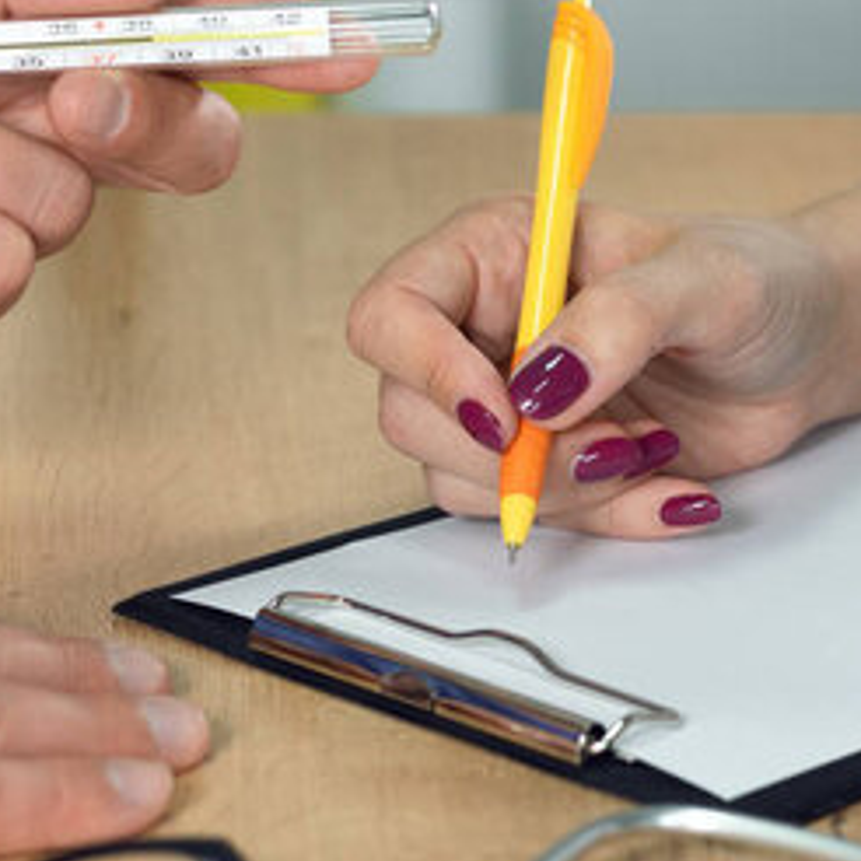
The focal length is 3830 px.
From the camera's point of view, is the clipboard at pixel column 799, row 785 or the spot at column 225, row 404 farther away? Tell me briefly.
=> the spot at column 225, row 404
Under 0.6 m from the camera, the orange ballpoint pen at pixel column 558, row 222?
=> No.
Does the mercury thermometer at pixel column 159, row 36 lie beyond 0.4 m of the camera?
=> Yes.
